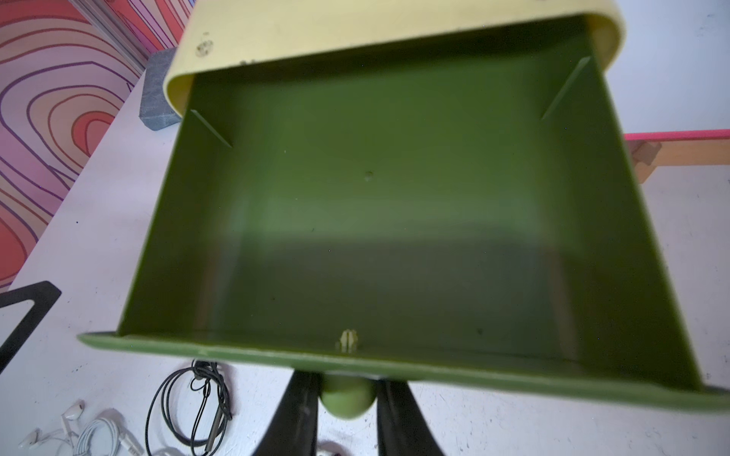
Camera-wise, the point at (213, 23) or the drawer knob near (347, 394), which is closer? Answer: the drawer knob near (347, 394)
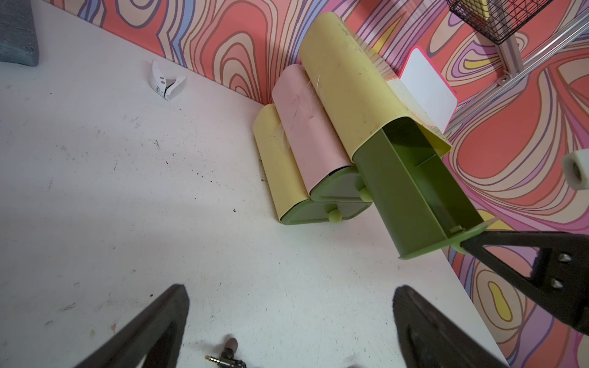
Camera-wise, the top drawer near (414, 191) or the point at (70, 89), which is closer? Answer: the top drawer near (414, 191)
